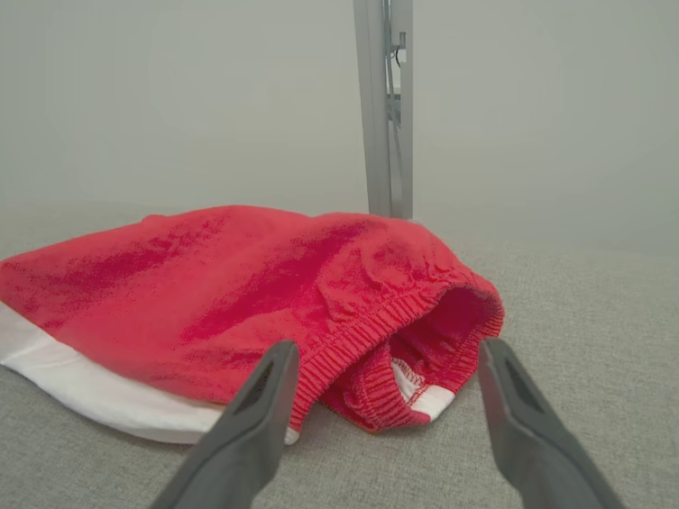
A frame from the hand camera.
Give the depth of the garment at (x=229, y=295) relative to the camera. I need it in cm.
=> It's roughly 22.3 cm from the lens.
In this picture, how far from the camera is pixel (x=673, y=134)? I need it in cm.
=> The camera is 50.0 cm from pixel (x=673, y=134).
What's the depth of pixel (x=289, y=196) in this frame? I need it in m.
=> Depth: 0.762 m.
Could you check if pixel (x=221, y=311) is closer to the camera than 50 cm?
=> Yep
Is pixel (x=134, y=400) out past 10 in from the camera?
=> Nope
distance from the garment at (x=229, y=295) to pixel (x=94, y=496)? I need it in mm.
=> 99 mm or so.
